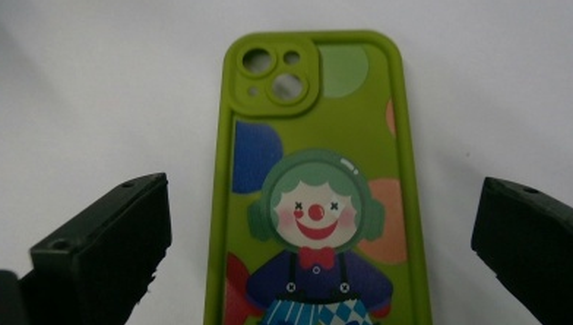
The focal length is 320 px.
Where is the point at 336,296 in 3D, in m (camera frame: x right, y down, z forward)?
(0.017, 0.046, 0.108)

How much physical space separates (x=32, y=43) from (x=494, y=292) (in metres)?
0.238

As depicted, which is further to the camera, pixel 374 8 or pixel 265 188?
pixel 374 8

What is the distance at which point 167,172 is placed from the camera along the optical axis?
137mm

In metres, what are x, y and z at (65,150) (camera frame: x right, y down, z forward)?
(-0.101, -0.006, 0.144)

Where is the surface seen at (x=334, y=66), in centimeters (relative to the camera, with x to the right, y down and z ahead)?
(2.0, -4.0, 13.3)

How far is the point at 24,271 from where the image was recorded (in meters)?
0.129

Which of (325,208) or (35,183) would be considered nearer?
(325,208)

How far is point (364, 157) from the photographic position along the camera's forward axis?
4.78 inches

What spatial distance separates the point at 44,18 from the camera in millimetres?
167

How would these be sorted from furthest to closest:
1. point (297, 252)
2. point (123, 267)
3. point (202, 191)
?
point (202, 191), point (297, 252), point (123, 267)

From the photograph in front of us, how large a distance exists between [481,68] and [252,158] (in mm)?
109

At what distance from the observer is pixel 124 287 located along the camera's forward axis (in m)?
0.067

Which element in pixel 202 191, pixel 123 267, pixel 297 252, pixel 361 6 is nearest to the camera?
pixel 123 267

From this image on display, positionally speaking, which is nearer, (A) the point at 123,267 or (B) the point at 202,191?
(A) the point at 123,267

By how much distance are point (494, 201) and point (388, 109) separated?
0.194ft

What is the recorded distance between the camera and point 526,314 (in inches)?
4.37

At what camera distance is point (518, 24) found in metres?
0.144

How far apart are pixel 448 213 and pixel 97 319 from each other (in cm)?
11.7

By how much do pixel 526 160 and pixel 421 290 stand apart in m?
0.069

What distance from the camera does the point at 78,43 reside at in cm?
16.1

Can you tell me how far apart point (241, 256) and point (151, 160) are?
0.199ft

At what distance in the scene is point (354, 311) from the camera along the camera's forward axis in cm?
10.7
